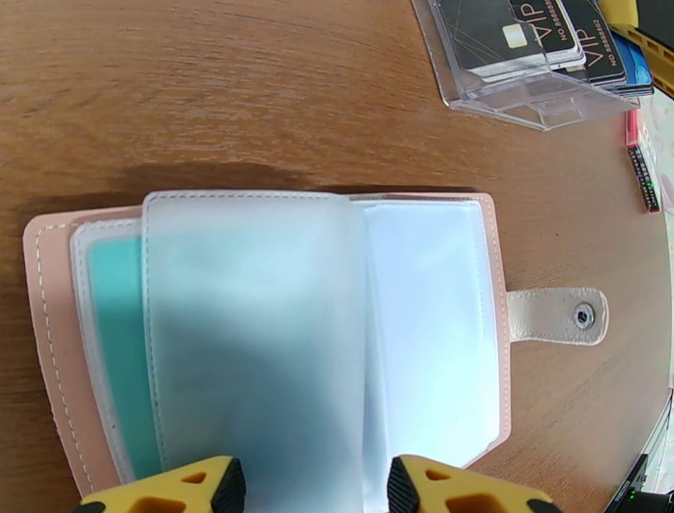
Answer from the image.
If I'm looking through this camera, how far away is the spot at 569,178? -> The camera sees the spot at 569,178 at a depth of 21.4 centimetres.
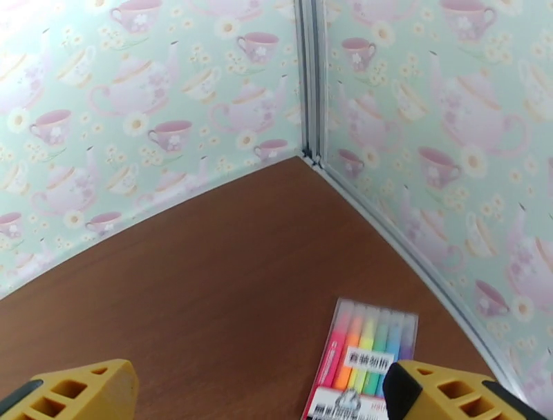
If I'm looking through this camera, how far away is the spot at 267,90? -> The camera sees the spot at 267,90 at a depth of 44.2 centimetres.
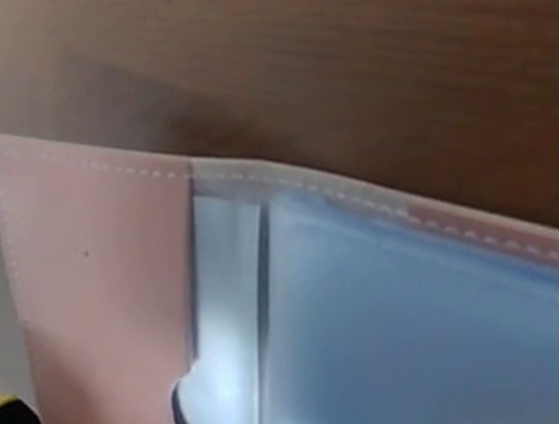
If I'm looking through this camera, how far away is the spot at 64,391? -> The camera sees the spot at 64,391 at a depth of 16.0 centimetres.
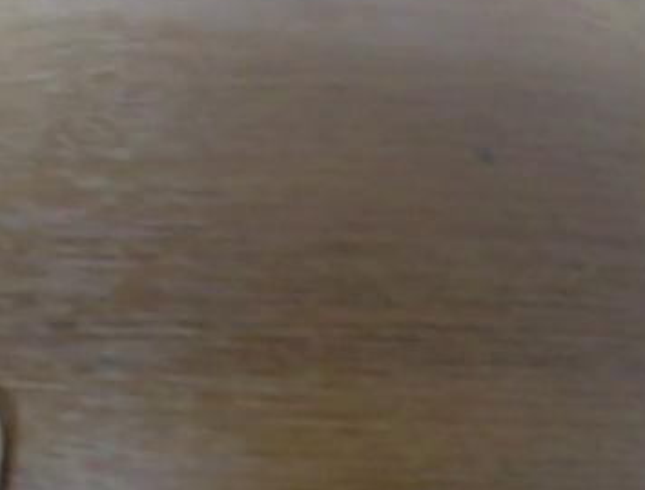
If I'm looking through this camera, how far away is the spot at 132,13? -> The camera sees the spot at 132,13 at a depth of 10.6 centimetres.
